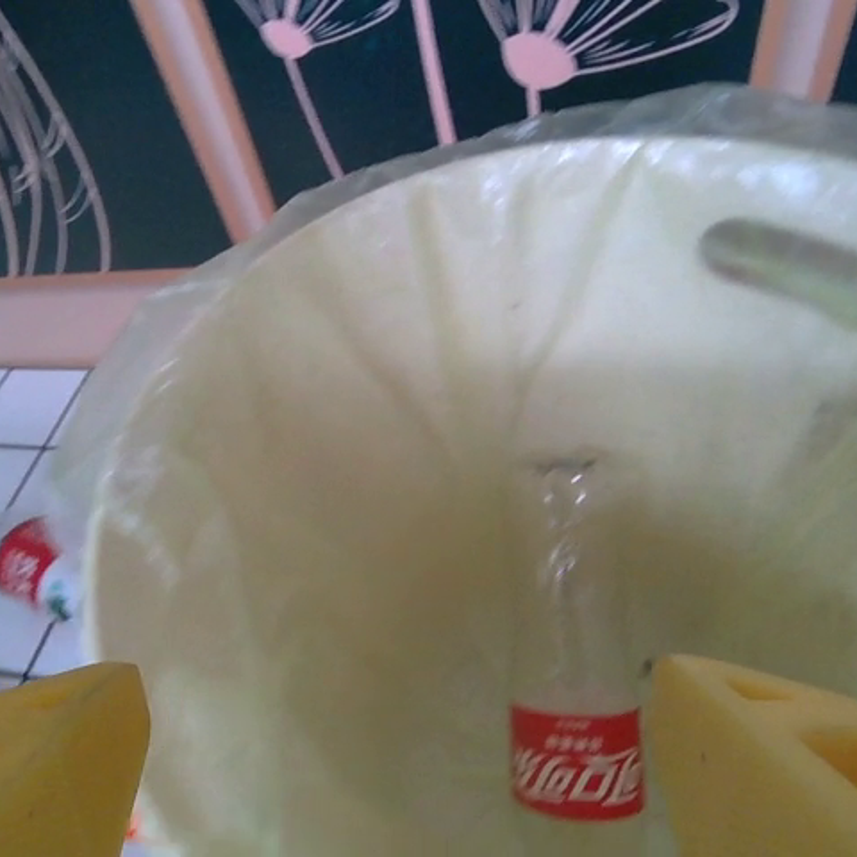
> How far would the fingers have to move in a straight line to touch the red label? Give it in millimetres. Number only.
260
